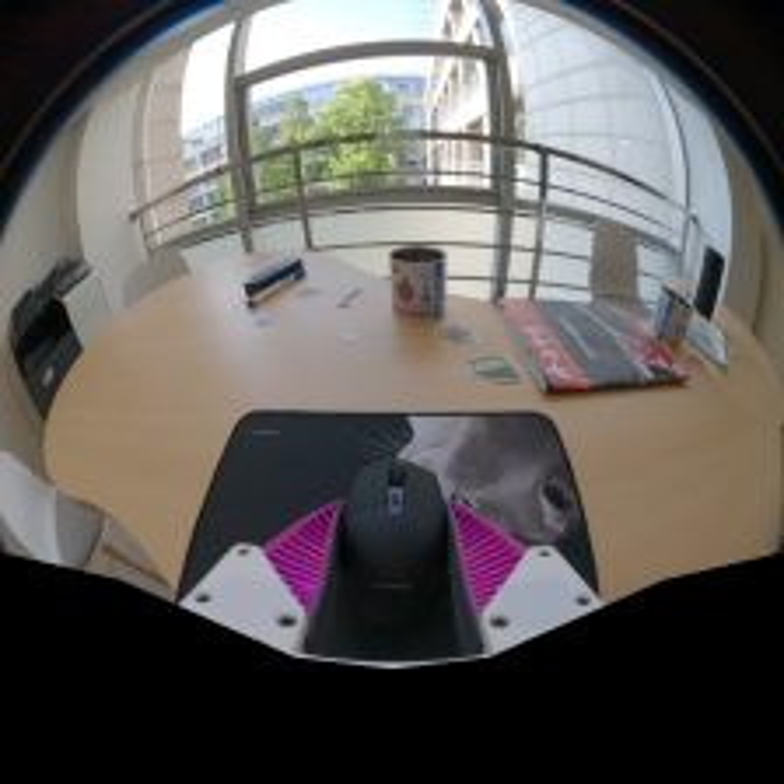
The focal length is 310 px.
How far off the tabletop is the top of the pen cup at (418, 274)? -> 8.2 cm.
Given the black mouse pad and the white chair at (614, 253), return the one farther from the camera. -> The white chair.
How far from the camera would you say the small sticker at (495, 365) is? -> 32.4 cm.
